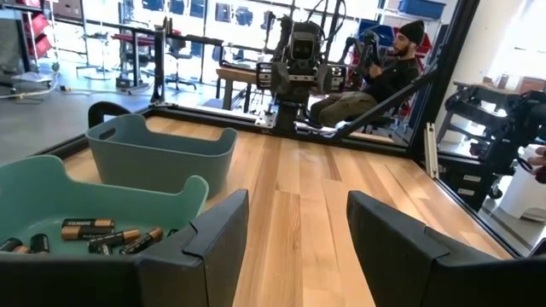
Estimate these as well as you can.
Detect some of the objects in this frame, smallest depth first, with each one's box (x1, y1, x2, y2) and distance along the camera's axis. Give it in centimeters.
battery: [30, 234, 49, 253], 27.2 cm
battery: [96, 244, 113, 255], 27.9 cm
battery: [61, 226, 113, 240], 29.4 cm
battery: [88, 229, 140, 252], 29.7 cm
light green plastic bin: [0, 155, 208, 255], 30.2 cm
battery: [119, 228, 163, 254], 31.1 cm
battery: [62, 218, 114, 228], 31.3 cm
light green plastic bin: [86, 114, 237, 198], 36.9 cm
white trash can: [500, 145, 546, 222], 202.7 cm
red storage bin: [23, 14, 49, 37], 326.5 cm
office chair: [166, 38, 196, 90], 336.5 cm
red storage bin: [27, 33, 52, 59], 337.5 cm

